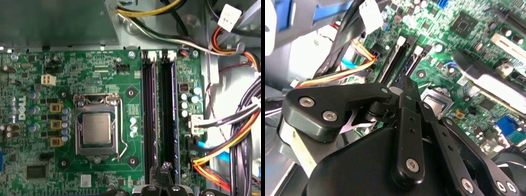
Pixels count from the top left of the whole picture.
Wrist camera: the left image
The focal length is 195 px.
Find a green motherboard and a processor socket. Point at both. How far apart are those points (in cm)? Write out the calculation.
Green motherboard: pixel (36, 141), depth ≈ 21.2 cm
Processor socket: pixel (97, 128), depth ≈ 20.9 cm
Gap in the image plane ≈ 7.0 cm
Depth gap = 21.2 - 20.9 = 0.3 cm
Straight-line distance = sqrt(gap in the image plane^2 + depth gap^2) = sqrt(7.0^2 + 0.3^2) = 7.0 cm
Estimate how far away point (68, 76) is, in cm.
21.8
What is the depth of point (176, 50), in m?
0.22
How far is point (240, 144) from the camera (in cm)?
16.9
